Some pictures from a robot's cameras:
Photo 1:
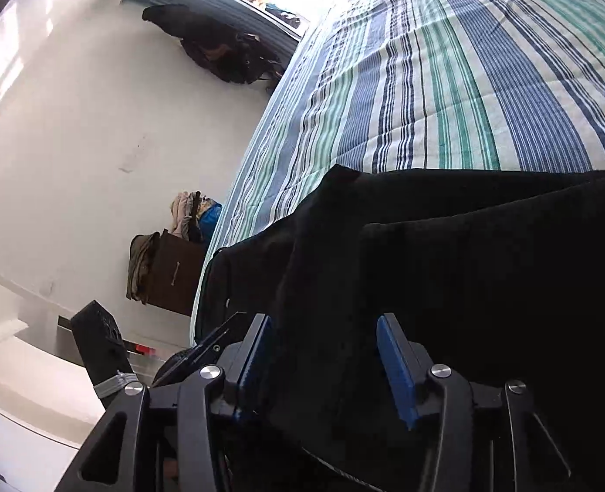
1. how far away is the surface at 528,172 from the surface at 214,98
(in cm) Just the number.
246.8
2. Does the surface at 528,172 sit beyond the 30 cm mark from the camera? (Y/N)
N
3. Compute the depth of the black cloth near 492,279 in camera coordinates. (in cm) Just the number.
11.7
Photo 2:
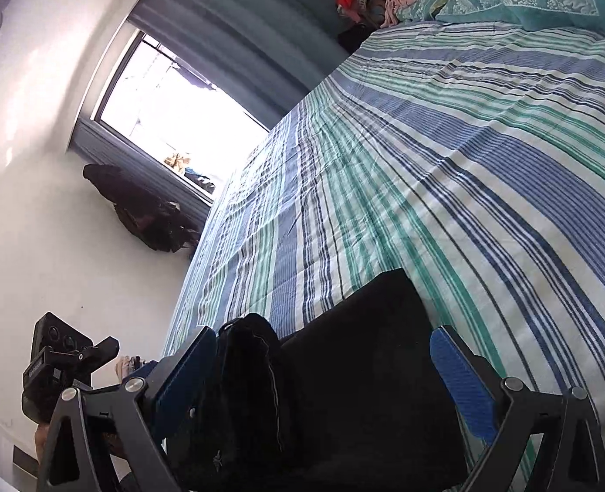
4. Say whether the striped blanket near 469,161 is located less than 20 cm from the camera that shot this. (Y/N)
N
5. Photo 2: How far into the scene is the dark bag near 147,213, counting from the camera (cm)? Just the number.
224.8
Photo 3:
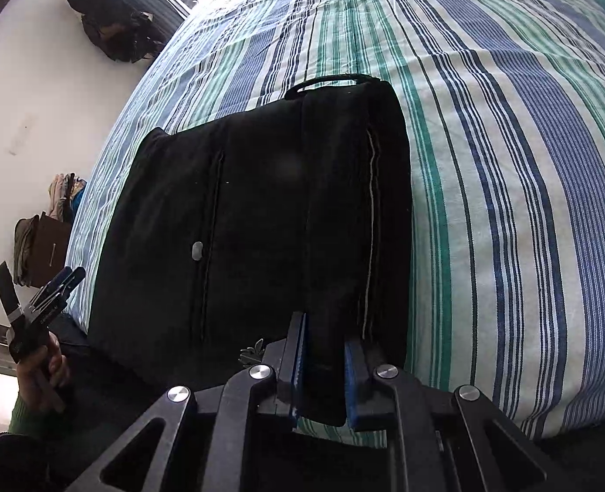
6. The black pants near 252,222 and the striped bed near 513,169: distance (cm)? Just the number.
16.9
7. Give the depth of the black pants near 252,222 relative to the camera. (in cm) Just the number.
15.0
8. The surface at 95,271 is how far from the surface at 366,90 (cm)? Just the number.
47.8
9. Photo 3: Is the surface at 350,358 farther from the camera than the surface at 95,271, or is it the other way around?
surface at 95,271
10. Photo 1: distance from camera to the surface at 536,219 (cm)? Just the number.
10.3
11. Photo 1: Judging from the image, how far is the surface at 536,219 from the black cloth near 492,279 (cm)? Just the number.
4.3
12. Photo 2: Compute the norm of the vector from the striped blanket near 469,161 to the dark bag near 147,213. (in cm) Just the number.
262.0
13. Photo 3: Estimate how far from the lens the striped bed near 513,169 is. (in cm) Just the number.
12.8
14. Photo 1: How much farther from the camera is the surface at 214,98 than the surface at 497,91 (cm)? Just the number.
186.8
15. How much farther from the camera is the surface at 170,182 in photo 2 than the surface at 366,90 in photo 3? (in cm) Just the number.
247.7
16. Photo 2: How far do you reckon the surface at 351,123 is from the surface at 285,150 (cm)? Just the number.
39.9
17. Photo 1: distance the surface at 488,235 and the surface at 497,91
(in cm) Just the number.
15.1
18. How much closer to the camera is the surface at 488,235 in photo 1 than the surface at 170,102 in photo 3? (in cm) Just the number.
31.5
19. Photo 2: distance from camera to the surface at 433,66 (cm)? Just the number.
44.7
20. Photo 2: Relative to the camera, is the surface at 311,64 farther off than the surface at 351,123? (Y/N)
Y
